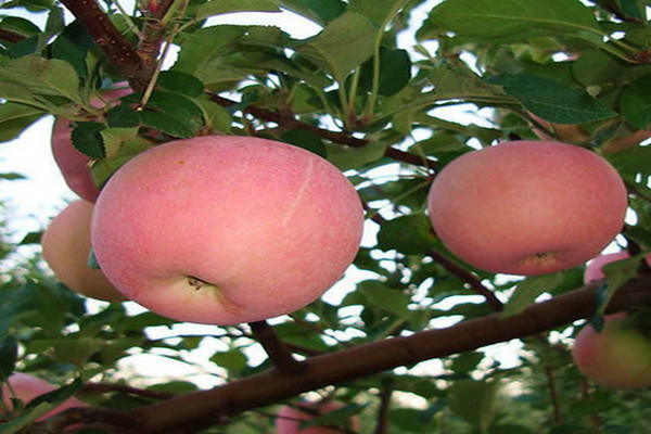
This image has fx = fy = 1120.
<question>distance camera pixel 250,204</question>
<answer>Roughly 34.7 cm.</answer>
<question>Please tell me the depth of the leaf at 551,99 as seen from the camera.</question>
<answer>Roughly 39.8 cm.</answer>
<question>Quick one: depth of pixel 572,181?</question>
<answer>Roughly 43.2 cm.</answer>
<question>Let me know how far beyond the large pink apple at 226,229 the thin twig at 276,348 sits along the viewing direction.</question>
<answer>Roughly 14.9 cm.</answer>
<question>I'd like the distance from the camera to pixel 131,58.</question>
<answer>Roughly 36.4 cm.</answer>
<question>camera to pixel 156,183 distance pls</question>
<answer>Roughly 35.1 cm.</answer>
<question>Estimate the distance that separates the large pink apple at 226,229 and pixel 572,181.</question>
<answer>Roughly 15.5 cm.</answer>
